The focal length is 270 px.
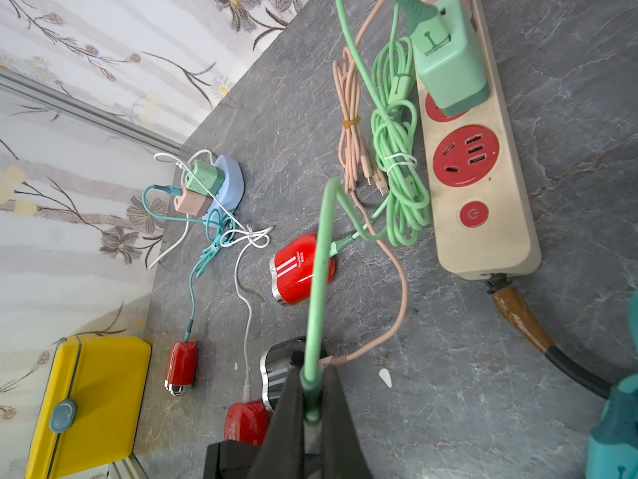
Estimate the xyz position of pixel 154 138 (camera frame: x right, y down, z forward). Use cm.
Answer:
(-48.9, -27.9, 77.0)

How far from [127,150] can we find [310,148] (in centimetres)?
69.2

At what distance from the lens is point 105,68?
56.9cm

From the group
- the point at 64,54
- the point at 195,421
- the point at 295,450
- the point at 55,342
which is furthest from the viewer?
the point at 55,342

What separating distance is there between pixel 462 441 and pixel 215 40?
65.0 centimetres

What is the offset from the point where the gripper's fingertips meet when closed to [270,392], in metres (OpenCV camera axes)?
(-0.041, 0.078, 0.144)

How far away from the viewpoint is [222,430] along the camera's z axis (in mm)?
342

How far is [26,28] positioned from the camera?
0.487 m

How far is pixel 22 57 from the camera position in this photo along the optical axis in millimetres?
543

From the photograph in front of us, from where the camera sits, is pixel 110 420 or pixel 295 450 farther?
pixel 110 420

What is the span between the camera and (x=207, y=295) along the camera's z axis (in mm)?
449

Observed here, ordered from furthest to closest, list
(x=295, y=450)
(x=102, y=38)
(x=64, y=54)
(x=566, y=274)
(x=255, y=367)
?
(x=64, y=54) → (x=102, y=38) → (x=255, y=367) → (x=566, y=274) → (x=295, y=450)

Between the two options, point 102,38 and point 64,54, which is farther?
point 64,54

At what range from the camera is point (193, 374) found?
41.9 centimetres

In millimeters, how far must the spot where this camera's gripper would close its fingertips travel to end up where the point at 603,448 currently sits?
117

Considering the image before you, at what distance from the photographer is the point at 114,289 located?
685mm

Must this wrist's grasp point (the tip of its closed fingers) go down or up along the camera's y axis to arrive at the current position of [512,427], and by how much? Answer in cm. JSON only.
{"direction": "down", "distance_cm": 4.6}

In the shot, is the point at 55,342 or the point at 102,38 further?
the point at 55,342

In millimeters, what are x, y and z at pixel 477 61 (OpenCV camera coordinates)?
(82, -87, 141)

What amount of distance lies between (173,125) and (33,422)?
2.341 ft

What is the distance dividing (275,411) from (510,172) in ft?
0.518

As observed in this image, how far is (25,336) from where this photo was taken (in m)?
0.563

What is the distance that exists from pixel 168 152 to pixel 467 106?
866 mm

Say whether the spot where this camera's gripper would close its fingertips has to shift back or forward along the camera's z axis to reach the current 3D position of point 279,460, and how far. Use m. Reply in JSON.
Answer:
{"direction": "back", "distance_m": 0.036}

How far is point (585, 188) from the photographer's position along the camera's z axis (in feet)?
0.491

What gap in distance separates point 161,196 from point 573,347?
35.68 inches

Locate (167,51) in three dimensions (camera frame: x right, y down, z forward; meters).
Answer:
(-0.312, -0.361, 0.531)
